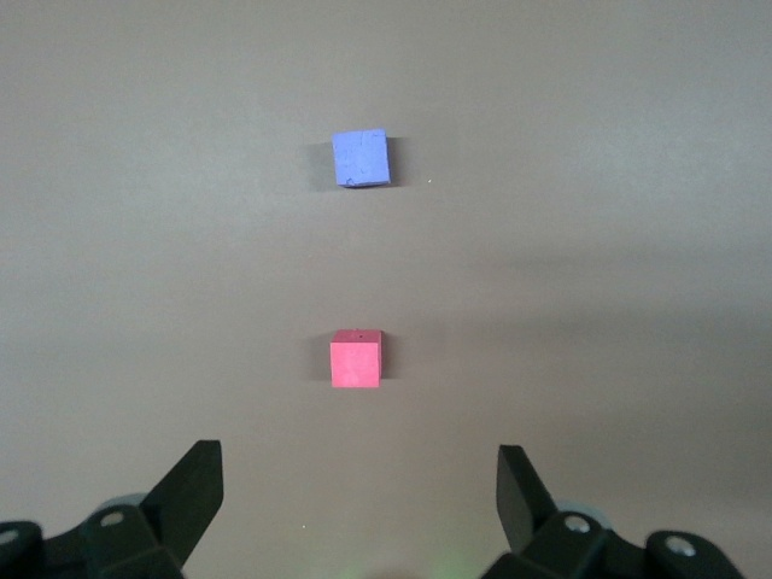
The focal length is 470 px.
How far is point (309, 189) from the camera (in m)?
0.606
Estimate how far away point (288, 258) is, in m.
0.623
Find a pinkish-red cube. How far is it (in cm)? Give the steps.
Position in the image: (357, 361)
Edge pixels: (356, 329), (356, 387)
Apparent size = 387 − 329 = 58 px
Real size ≈ 7.6 cm
Distance from the camera = focal length × real size / apparent size = 470 × 7.6 / 58 = 61.6 cm
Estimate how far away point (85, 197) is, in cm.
61.6
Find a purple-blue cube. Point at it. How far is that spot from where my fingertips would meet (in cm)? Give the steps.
Where the fingertips would meet: pixel (360, 471), depth ≈ 16.4 cm
Purple-blue cube: pixel (361, 157), depth ≈ 53.8 cm
Forward = object depth − fingertip depth = 53.8 − 16.4 = 37.4 cm
Right of the fingertips ≈ -2.2 cm
Down from the fingertips ≈ -22.0 cm
Total distance = √(forward² + right² + down²) = √(37.4² + (-2.2)² + (-22.0)²) = 43.4 cm
